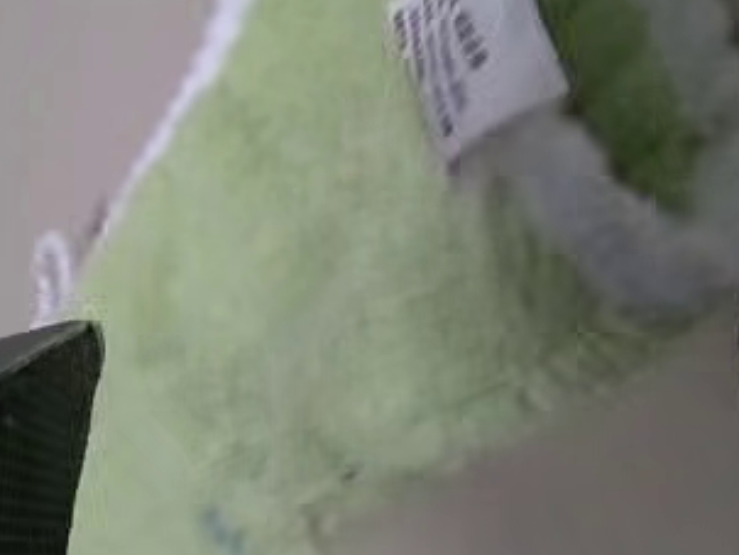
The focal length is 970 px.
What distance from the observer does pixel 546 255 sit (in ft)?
0.330

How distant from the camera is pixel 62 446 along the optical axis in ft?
0.292

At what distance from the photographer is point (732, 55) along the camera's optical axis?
0.093 m

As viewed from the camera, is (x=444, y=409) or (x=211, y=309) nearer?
(x=444, y=409)

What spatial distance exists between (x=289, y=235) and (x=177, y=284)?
0.054m

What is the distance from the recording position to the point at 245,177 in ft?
0.543

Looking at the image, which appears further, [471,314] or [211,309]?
[211,309]

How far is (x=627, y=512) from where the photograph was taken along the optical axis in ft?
0.342

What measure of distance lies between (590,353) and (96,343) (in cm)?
5.2

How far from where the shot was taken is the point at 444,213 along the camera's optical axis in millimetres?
112

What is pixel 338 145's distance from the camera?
13.5 centimetres

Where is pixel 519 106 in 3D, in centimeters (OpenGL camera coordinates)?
(1.5, 1.7, -9.8)

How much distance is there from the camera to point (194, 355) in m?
0.190

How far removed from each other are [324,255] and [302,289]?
1.1 centimetres

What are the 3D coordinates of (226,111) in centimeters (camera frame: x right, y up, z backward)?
(-2.6, 3.0, -17.6)

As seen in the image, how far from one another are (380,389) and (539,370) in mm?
28

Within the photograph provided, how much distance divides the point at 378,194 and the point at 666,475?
0.051m

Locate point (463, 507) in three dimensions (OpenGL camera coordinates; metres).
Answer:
(0.012, -0.029, -0.122)

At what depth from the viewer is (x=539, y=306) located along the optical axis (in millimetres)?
104
